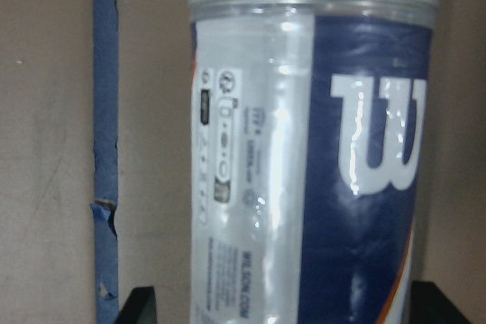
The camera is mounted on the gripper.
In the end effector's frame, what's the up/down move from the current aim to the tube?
The tube is 49 millimetres up.

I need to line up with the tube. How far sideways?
About 6 millimetres right, I think.

